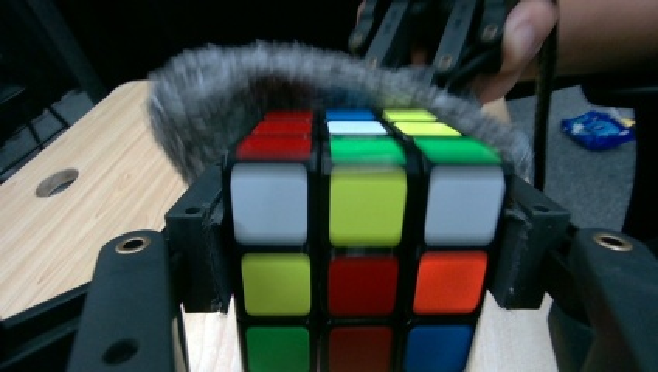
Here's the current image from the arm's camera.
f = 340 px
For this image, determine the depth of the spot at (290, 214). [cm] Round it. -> 7 cm
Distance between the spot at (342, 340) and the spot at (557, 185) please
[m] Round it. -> 1.30 m
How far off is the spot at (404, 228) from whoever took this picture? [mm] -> 71 mm
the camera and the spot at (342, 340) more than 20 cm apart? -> nope
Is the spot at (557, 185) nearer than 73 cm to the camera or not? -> nope
